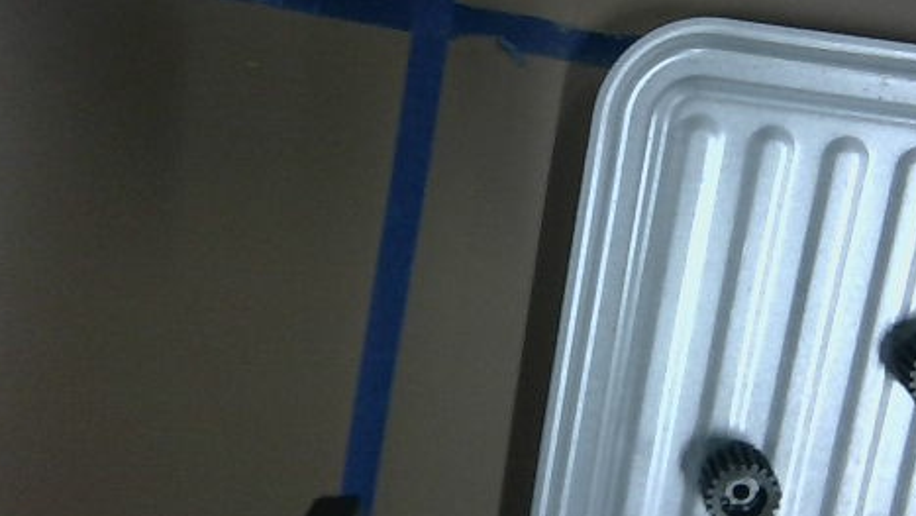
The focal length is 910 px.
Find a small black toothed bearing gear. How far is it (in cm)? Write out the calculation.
Pixel: (742, 493)
Endpoints: (704, 503), (772, 469)
Apparent size = √((772 − 704)² + (503 − 469)²) = 76 px
Actual size ≈ 2.1 cm
Distance from the camera = focal length × actual size ÷ apparent size = 910 × 2.1 ÷ 76 = 25.1 cm
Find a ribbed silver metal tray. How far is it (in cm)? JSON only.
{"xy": [797, 189], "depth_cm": 24.1}
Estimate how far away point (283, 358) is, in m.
0.252
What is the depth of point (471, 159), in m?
0.242
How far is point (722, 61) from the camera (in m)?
0.235
